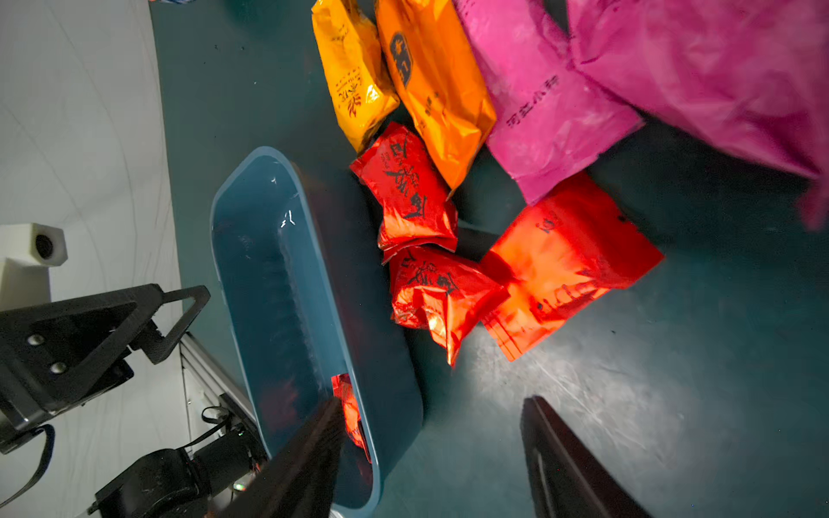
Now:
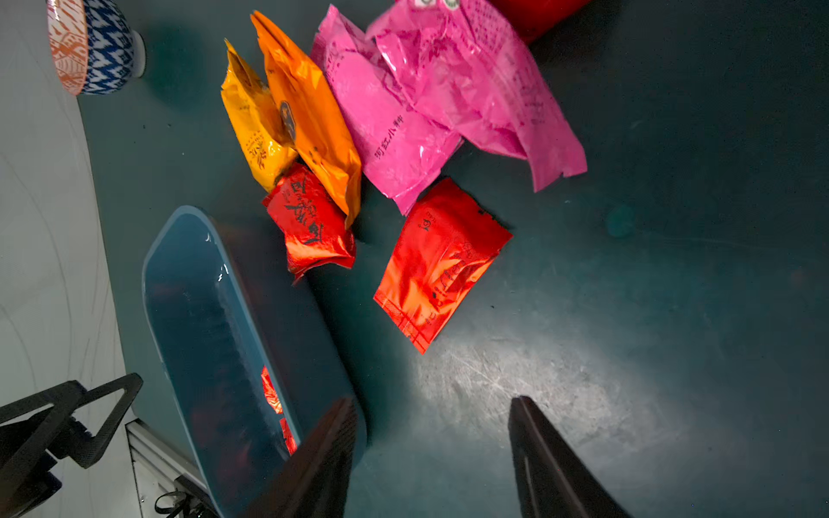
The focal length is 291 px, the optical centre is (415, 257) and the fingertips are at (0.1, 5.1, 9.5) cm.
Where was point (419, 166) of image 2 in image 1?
[563, 146]
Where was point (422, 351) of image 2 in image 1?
[511, 358]
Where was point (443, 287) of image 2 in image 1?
[556, 301]
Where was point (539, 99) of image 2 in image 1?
out of view
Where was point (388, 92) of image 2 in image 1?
[544, 40]
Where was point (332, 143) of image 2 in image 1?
[457, 90]
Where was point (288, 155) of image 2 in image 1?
[386, 106]
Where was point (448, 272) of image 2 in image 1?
[569, 288]
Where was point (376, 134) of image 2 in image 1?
[515, 95]
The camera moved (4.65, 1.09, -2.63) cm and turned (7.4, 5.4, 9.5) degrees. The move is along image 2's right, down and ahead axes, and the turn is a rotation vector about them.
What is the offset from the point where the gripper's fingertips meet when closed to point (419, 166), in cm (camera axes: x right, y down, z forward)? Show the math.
Match in image 1: (563, 146)
Lens distortion: small
Without the rotation = (563, 146) rotated by (-7.4, -5.4, -9.5) degrees = (509, 172)
Disparity in x = 509 − 419 = 90 px
Pixels from centre = 509 − 415 = 94 px
Depth = (focal length × move right − pixels from centre × move ahead) / disparity = (291 × 4.65 − 94 × (-2.63)) / 90 = (1353.15 − (-247.22)) / 90 = 1600.37 / 90 = 17.8 cm
Right of the camera ≈ 0.2 cm
Down from the camera ≈ -5.1 cm
From the fingertips = (right, down, depth) − fingertips = (0.2, -5.1, 17.8) − (0.1, 5.1, 9.5) = (0.1, -10.2, 8.3) cm
Would closing now pinch that exact spot? no
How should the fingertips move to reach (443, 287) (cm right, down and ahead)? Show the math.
Match in image 1: (556, 301)
Lens distortion: small
Without the rotation = (556, 301) rotated by (-7.4, -5.4, -9.5) degrees = (535, 316)
Disparity in x = 535 − 443 = 92 px
Pixels from centre = 535 − 415 = 120 px
Depth = (focal length × move right − pixels from centre × move ahead) / disparity = (291 × 4.65 − 120 × (-2.63)) / 92 = (1353.15 − (-315.6)) / 92 = 1668.75 / 92 = 18.1 cm
Right of the camera ≈ 1.8 cm
Down from the camera ≈ 1.7 cm
From the fingertips = (right, down, depth) − fingertips = (1.8, 1.7, 18.1) − (0.1, 5.1, 9.5) = (1.7, -3.4, 8.6) cm
Would closing now pinch that exact spot? no
